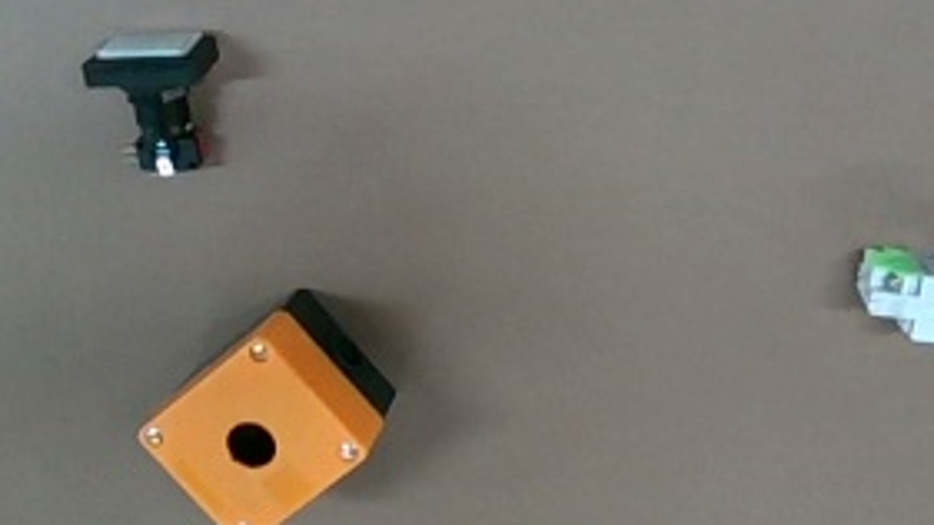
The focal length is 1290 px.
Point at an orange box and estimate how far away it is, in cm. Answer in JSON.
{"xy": [264, 423], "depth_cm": 54.9}
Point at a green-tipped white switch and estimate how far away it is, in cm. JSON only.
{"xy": [932, 294], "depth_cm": 55.1}
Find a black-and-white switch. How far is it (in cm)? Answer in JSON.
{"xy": [151, 94], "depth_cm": 56.1}
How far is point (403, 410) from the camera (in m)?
0.613
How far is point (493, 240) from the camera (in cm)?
59.1
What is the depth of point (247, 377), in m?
0.548
